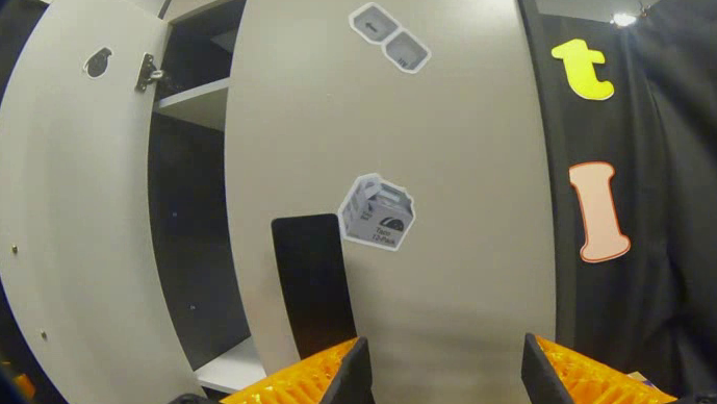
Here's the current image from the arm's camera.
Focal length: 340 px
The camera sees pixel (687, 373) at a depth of 50 centimetres.
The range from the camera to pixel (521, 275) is 26 centimetres.
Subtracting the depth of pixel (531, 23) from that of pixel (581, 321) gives 45 centimetres.
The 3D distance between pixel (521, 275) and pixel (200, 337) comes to 52 centimetres.
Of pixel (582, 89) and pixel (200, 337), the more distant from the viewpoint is pixel (582, 89).
